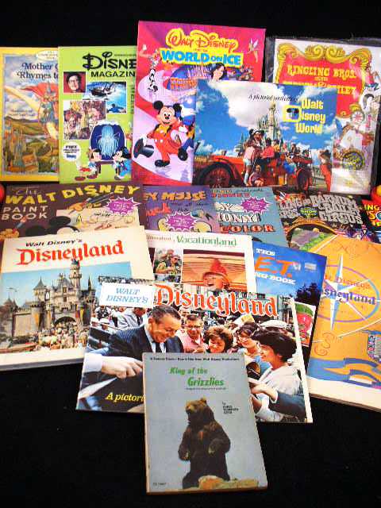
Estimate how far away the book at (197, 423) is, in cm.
65.5
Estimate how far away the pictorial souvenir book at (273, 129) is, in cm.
108.5
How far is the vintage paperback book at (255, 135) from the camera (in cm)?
108.5
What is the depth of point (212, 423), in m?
0.651
